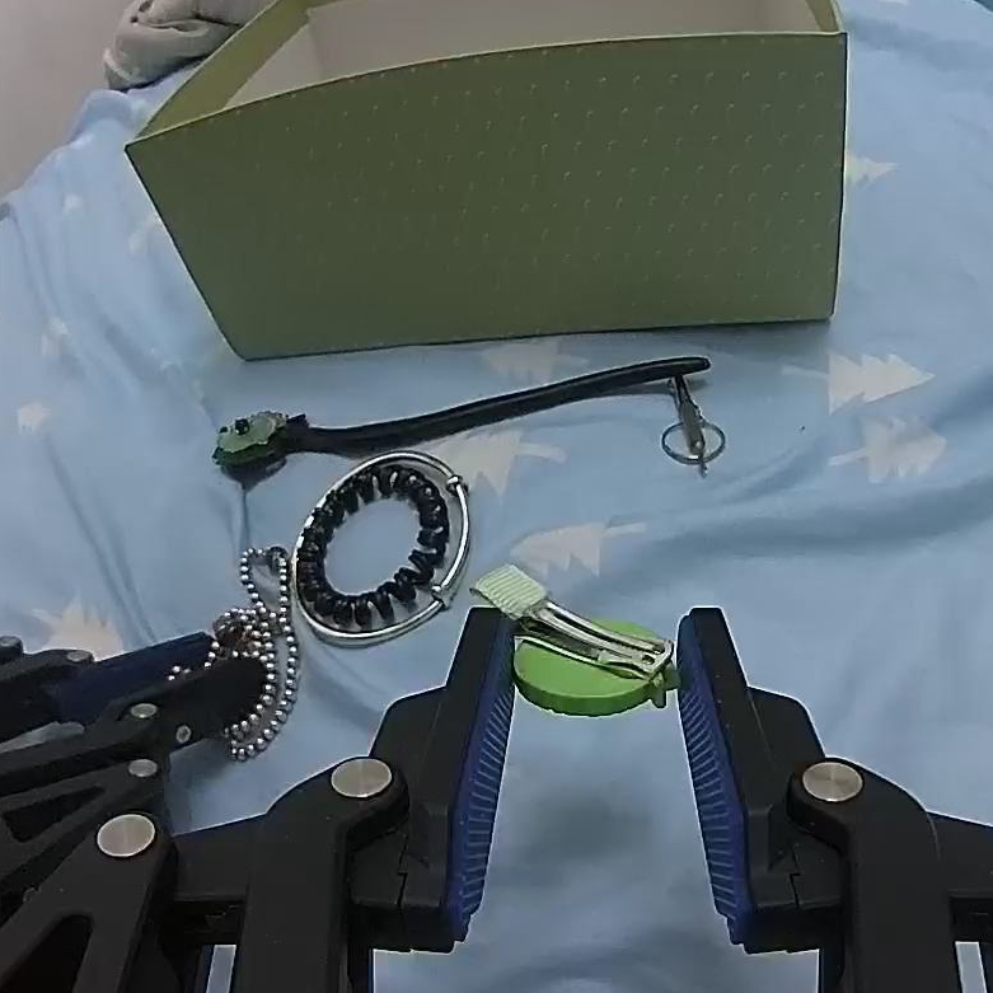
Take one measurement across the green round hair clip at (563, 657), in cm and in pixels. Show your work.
Physical span ≈ 1.6 cm
Edge pixels: (540, 709), (583, 616)
Apparent span = √((583 − 540)² + (709 − 616)²) = 102 px
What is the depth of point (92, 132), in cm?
59.6
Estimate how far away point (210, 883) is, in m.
0.062
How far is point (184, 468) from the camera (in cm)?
26.4
